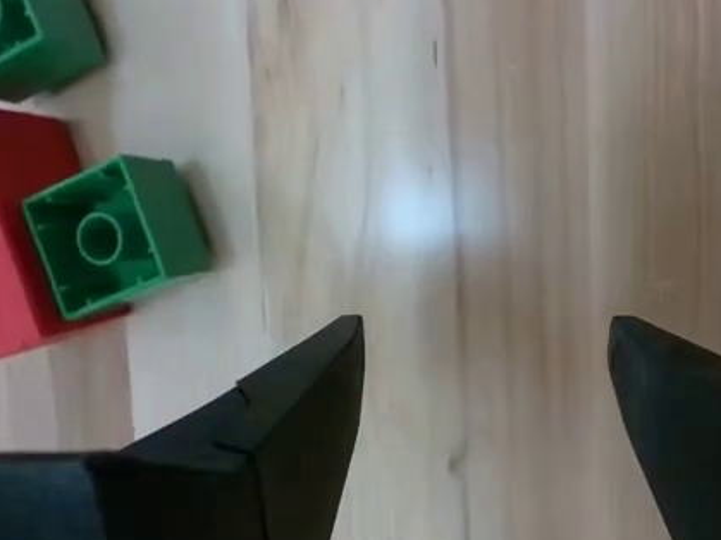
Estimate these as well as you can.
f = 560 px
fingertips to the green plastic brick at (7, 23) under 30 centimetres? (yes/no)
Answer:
yes
